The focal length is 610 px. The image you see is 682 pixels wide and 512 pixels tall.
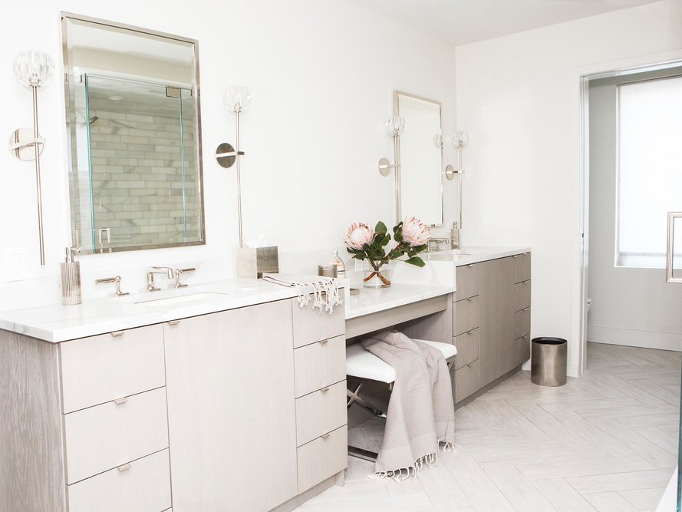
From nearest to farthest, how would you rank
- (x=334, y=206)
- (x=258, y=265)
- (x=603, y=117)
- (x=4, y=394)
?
1. (x=4, y=394)
2. (x=258, y=265)
3. (x=334, y=206)
4. (x=603, y=117)

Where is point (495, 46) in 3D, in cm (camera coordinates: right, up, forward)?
(108, 147, 427)

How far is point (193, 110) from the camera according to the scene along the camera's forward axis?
8.11 ft

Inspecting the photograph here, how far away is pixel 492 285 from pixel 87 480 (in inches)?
104

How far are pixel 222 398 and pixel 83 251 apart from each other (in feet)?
2.38

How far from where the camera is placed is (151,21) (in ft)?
7.68

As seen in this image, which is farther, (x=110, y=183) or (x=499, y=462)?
(x=499, y=462)

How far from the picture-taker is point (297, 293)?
2262 mm

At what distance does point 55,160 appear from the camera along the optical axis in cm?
206

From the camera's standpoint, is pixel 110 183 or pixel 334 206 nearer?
pixel 110 183

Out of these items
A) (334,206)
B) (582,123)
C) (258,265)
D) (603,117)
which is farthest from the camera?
(603,117)

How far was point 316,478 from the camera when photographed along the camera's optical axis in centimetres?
238

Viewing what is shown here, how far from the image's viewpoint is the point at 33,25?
1995 millimetres

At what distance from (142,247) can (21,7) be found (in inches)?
35.2

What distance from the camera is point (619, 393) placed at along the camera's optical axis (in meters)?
3.69

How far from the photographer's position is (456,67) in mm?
4439

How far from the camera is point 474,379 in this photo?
138 inches

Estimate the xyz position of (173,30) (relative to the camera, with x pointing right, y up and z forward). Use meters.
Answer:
(-0.67, 0.90, 2.41)

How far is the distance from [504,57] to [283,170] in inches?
85.5

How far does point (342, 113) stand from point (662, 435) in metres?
2.30

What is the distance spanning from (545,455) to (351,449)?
89 cm

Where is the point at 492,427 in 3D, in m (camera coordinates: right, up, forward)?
(0.78, -0.89, 3.16)
